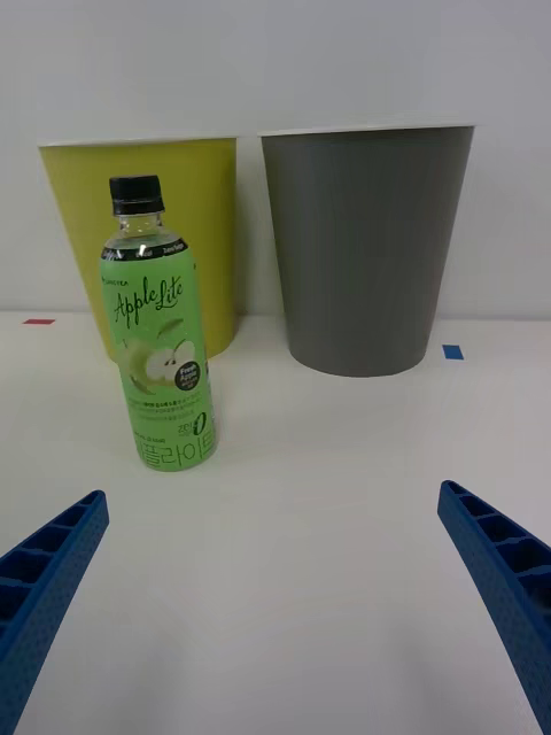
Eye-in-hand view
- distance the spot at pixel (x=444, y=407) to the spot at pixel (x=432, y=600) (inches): 8.0
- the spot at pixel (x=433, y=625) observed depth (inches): 9.0
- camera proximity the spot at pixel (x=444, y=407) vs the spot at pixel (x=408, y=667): spot at pixel (x=408, y=667)
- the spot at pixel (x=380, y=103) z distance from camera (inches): 19.3
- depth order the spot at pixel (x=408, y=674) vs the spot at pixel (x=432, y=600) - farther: spot at pixel (x=432, y=600)
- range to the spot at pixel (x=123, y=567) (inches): 10.6
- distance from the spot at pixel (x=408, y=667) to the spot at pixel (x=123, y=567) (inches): 6.5
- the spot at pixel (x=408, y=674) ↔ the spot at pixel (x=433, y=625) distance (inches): 1.2
